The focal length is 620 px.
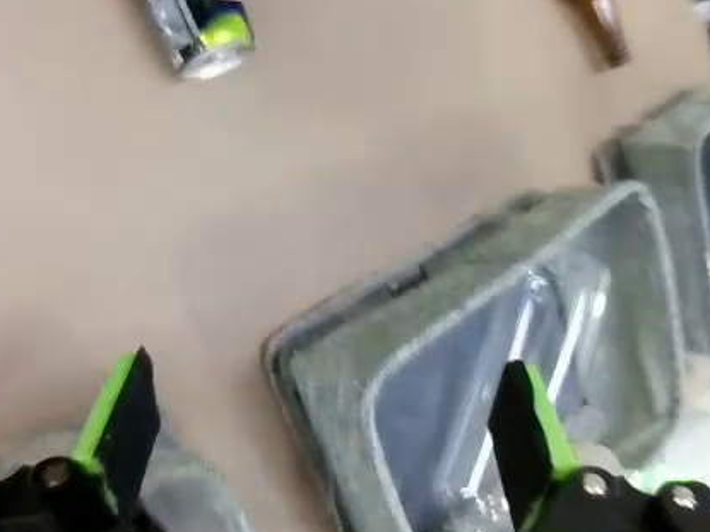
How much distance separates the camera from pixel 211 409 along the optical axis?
0.39 meters

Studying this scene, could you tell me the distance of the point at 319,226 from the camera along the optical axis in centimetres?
44.5

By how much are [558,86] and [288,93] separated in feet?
0.85

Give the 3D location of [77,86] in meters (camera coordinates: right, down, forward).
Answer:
(-0.181, -0.119, 0.369)

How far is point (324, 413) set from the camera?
0.36 m

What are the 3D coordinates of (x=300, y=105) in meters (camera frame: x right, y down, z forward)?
(-0.039, -0.118, 0.445)

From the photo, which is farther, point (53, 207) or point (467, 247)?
point (467, 247)

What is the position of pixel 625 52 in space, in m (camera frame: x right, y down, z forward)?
(0.280, -0.209, 0.565)

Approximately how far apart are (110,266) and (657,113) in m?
0.56

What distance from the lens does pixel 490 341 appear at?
458 mm

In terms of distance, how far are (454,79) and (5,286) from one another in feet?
1.21

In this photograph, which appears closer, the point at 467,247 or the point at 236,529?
the point at 236,529

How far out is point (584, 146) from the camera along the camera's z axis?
21.27 inches

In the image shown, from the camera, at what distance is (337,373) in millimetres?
344

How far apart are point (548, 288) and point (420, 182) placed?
135mm

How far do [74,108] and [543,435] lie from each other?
35.9 centimetres

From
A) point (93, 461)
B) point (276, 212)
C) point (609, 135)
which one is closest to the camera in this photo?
point (93, 461)

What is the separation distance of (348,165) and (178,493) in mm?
263

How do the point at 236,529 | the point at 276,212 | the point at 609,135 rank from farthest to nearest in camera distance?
the point at 609,135
the point at 276,212
the point at 236,529

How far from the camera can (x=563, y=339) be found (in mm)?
492

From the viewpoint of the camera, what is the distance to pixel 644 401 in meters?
0.46

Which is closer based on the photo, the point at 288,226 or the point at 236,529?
the point at 236,529

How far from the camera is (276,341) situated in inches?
16.31
